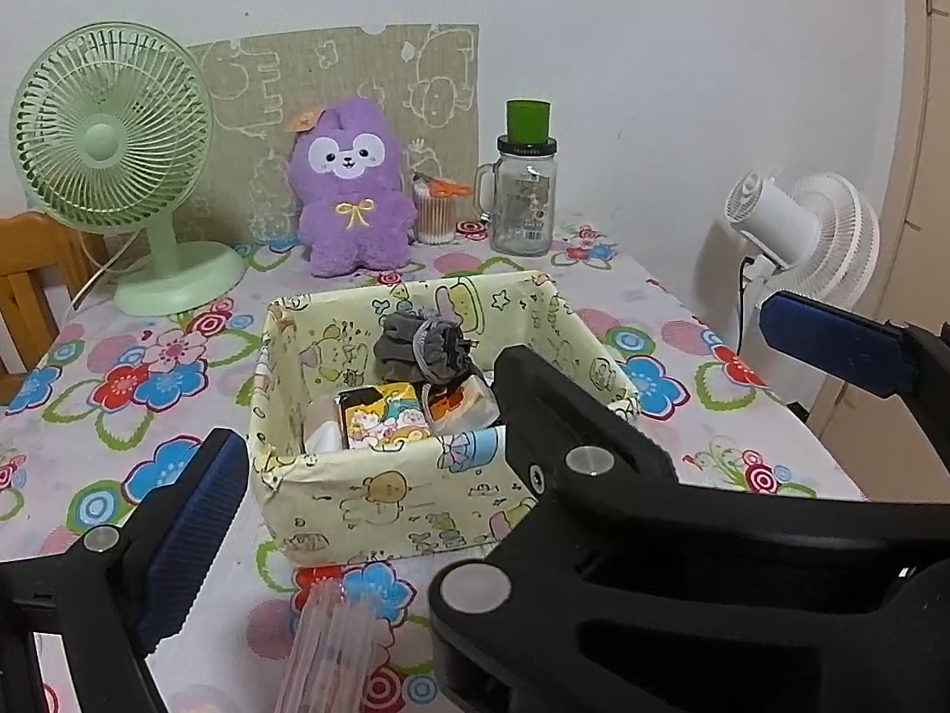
If you scanned the image starting at its left edge, which would you reach last, the green lid or the green fan at x=112, y=111? Return JSON. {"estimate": "the green lid"}
Which direction should the green fan at x=112, y=111 be pushed, away from the camera or toward the camera, so it ends up the same distance from the lens as the purple plush? Return JSON. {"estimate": "away from the camera"}
Is it wrong to say that the green lid sits right of the white fan at x=813, y=231 from the camera's point of view? Return JSON. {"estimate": "yes"}
Counting the purple plush and the green fan at x=112, y=111, how many lie further left in the image than the green fan at x=112, y=111: one or none? Return JSON. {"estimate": "none"}
Going from the bottom of the image toward the top, which do you get to later: the white fan at x=813, y=231 or the green lid? Return JSON. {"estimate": "the green lid"}
If my eyes are on the white fan at x=813, y=231 and I'm where the camera is, should I glance right or left to spot the purple plush? Return JSON. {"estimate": "left"}
